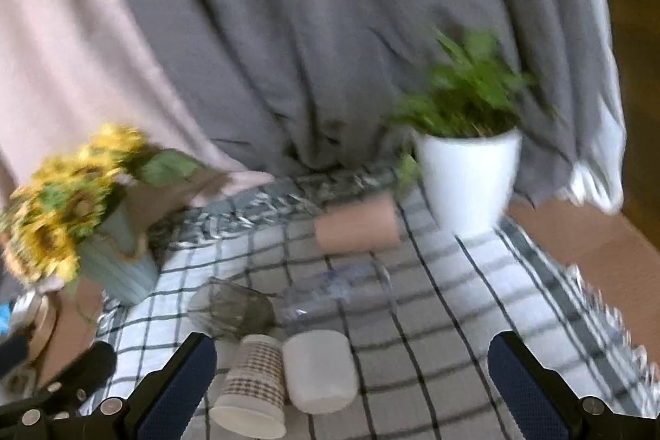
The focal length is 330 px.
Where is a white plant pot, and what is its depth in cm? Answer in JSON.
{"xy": [466, 180], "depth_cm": 37.8}
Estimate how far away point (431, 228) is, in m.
0.47
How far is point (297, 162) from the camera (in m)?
0.55
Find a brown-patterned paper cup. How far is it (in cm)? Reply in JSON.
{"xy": [252, 388], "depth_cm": 26.6}
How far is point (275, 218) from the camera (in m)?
0.55
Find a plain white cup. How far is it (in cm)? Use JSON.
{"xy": [321, 372], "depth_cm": 27.7}
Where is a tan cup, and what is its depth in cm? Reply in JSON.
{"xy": [358, 226], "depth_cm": 42.7}
